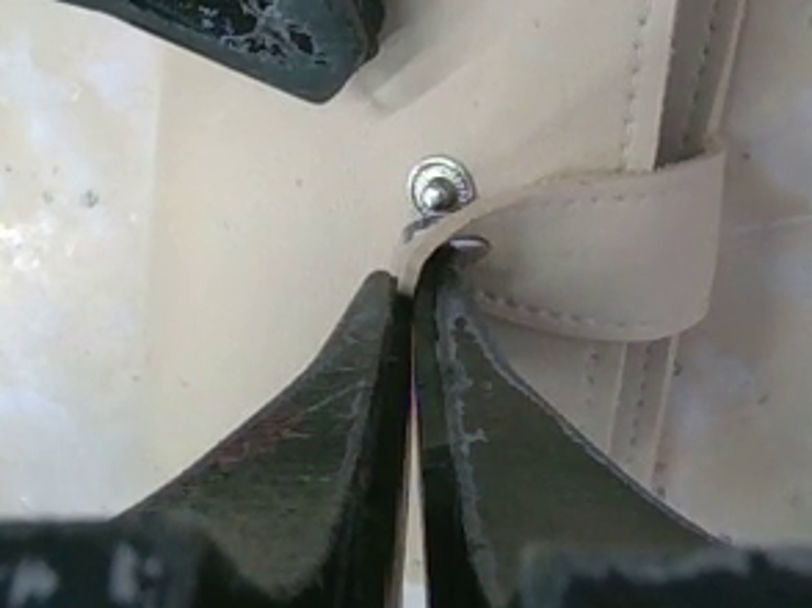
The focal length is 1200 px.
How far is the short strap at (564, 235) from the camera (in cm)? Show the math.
Physical span ~ 2.0 cm
Edge pixels: (554, 178), (582, 338)
Apparent span = sqrt((582 - 554)**2 + (338 - 178)**2) = 162 px
Distance from the camera = focal length * physical span / apparent span = 1200 * 2.0 / 162 = 14.8 cm
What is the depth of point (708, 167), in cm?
14.5
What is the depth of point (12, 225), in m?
0.204
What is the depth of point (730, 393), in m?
0.168
